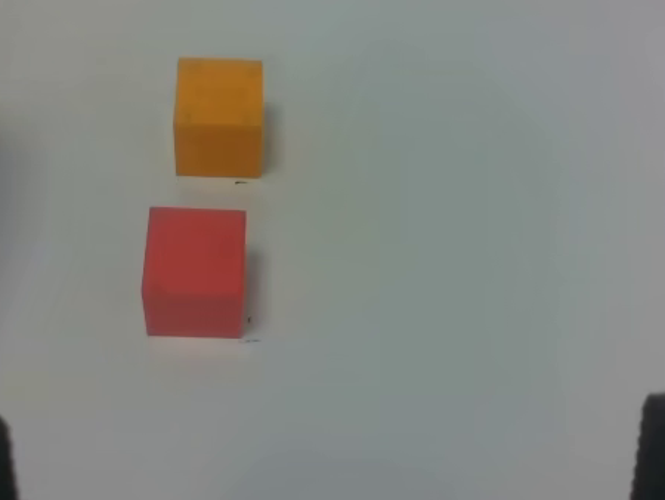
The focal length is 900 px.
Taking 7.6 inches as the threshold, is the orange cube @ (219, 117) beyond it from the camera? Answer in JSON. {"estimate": true}
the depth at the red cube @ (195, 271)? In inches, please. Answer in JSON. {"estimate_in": 14.2}
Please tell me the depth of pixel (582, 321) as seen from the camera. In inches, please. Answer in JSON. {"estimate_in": 16.5}
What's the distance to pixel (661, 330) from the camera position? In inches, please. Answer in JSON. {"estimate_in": 16.6}
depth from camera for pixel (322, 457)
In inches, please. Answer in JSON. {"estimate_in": 14.4}
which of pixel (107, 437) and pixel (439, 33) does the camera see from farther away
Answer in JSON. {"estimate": "pixel (439, 33)"}
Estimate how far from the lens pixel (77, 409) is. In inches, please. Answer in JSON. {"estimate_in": 14.3}
